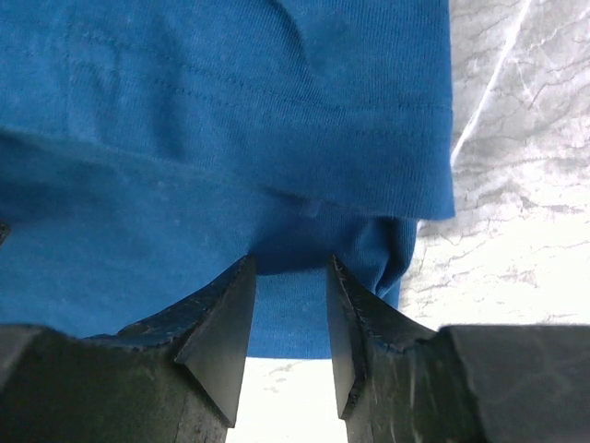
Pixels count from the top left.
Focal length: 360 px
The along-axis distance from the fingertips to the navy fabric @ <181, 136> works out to 7 mm.
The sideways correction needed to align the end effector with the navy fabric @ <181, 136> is 31 mm to the left.
